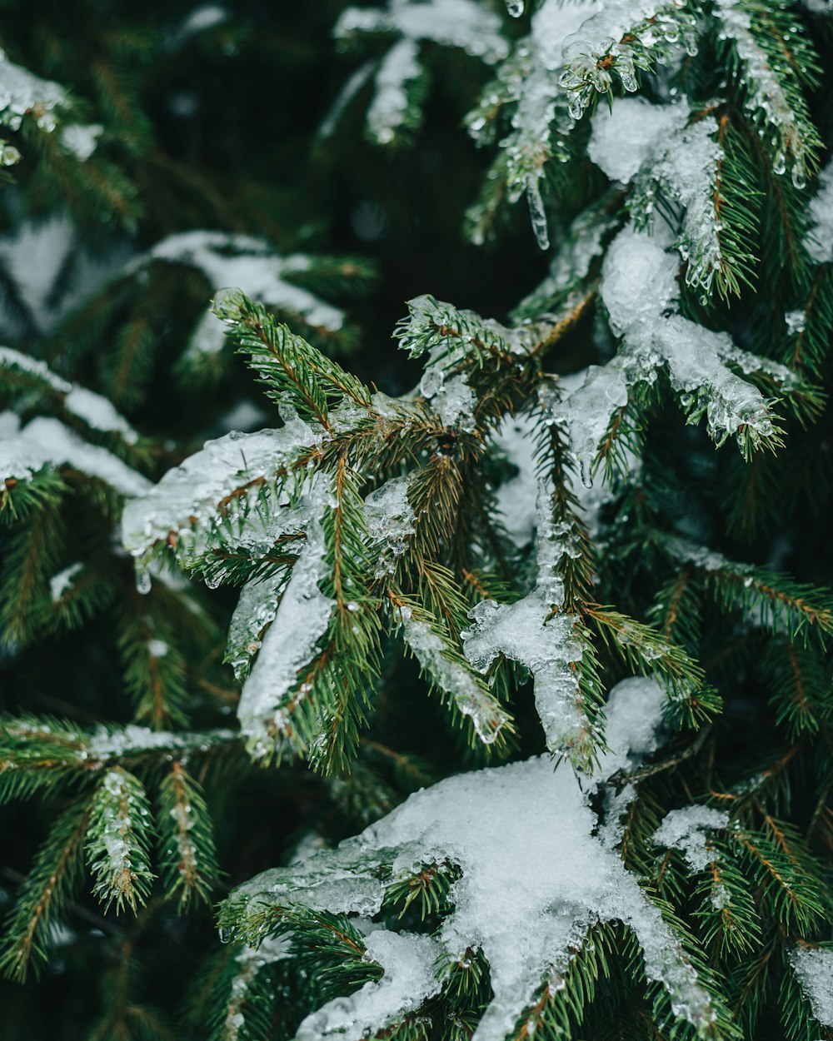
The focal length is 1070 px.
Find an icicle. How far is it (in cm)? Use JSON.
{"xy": [537, 213], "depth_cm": 45.4}
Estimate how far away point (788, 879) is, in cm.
39.7
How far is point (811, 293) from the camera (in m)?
0.444
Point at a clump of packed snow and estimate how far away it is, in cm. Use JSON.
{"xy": [290, 642], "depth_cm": 33.5}
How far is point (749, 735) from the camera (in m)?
0.485
